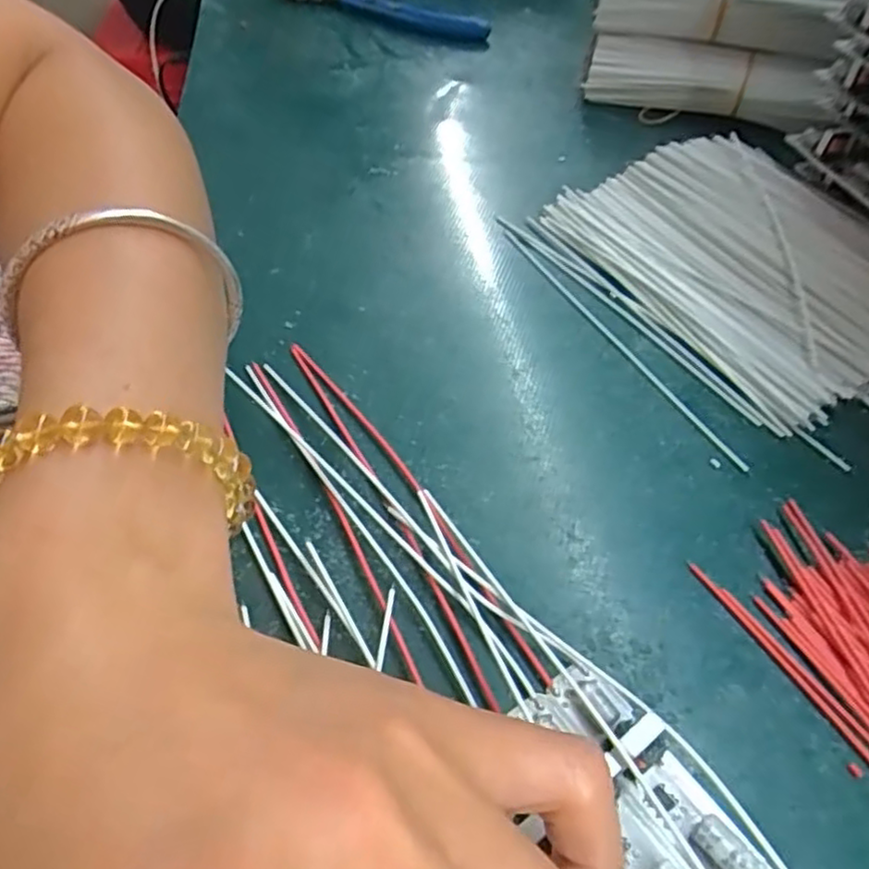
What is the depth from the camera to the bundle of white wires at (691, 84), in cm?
32.6
